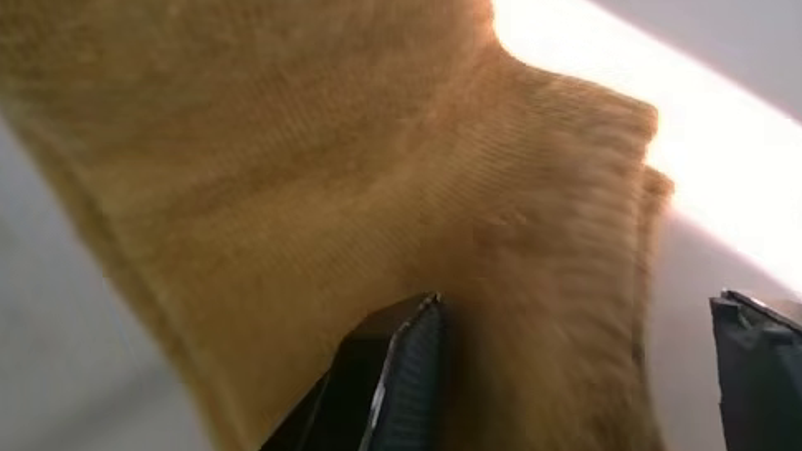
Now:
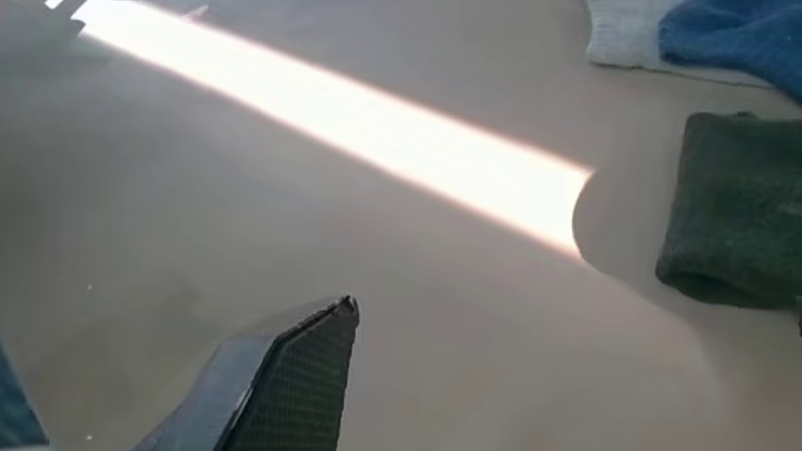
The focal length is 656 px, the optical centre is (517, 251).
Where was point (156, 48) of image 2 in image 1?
out of view
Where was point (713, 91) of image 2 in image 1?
out of view
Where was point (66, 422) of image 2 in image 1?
out of view
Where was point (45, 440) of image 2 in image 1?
out of view
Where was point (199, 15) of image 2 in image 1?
out of view
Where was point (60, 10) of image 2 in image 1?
out of view
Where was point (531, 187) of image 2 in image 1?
[735, 149]
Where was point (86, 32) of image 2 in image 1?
out of view
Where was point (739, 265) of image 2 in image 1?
out of view
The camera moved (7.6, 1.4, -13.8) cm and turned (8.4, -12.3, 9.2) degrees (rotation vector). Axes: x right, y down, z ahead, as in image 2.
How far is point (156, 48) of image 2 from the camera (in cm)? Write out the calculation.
In image 1: out of view, so can't triangulate
Estimated depth ≈ 40.5 cm
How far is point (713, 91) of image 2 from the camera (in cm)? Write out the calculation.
In image 1: out of view, so can't triangulate
Estimated depth ≈ 30.0 cm
